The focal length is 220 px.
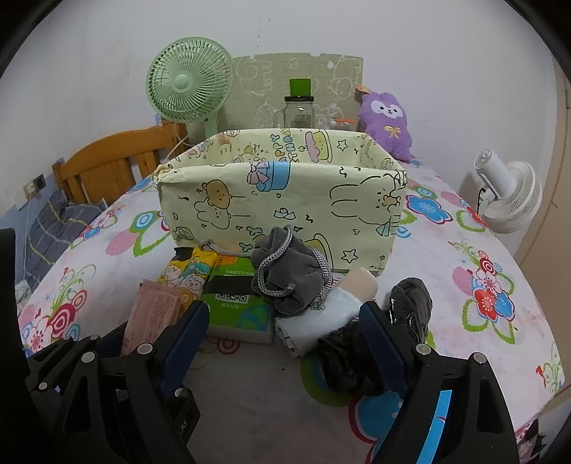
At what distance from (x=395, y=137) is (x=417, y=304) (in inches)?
19.16

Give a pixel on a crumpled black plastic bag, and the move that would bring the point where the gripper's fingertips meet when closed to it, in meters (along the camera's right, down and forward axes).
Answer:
(407, 303), offset (0.072, -0.001, -0.016)

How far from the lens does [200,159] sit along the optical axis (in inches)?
8.35

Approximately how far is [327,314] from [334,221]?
0.07 meters

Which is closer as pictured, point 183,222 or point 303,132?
point 183,222

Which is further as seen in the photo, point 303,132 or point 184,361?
point 303,132

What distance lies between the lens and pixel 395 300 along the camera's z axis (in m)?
0.12

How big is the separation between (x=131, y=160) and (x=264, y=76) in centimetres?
59.4

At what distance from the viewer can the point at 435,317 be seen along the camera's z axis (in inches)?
5.76

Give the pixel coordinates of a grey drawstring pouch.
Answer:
[289,275]

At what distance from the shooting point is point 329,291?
16.2 centimetres

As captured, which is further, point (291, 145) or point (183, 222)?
point (291, 145)

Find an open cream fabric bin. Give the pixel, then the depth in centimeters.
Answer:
(286, 192), 14.6 centimeters

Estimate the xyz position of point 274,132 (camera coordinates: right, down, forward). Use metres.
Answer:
(-0.012, -0.143, 0.255)

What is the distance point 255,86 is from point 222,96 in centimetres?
19.9

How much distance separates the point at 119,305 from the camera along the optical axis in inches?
6.53

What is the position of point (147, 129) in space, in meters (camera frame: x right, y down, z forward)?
(-0.475, -0.400, 0.579)

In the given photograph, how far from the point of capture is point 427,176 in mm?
396

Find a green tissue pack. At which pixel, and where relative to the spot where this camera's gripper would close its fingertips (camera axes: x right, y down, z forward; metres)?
(237, 303), offset (-0.032, 0.004, 0.015)

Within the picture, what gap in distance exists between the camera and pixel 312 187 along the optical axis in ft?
0.46

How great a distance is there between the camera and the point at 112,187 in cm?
73.1
